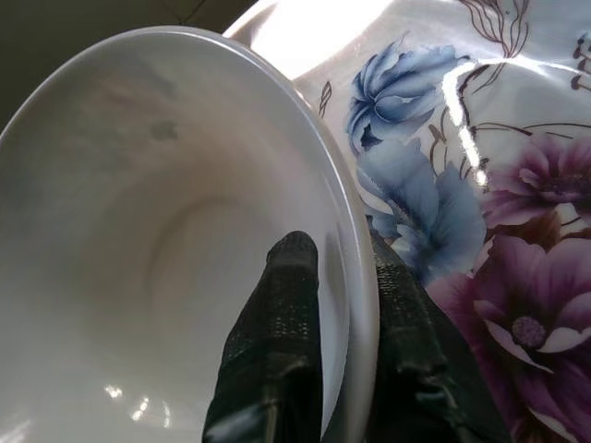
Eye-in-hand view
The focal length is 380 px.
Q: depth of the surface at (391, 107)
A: 14cm.
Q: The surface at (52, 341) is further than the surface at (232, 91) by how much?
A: 4cm.
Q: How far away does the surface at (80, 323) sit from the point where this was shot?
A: 15cm.
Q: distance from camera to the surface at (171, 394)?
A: 14cm.
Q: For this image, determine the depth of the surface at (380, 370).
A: 6cm.
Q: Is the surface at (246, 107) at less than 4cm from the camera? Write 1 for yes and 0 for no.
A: 0
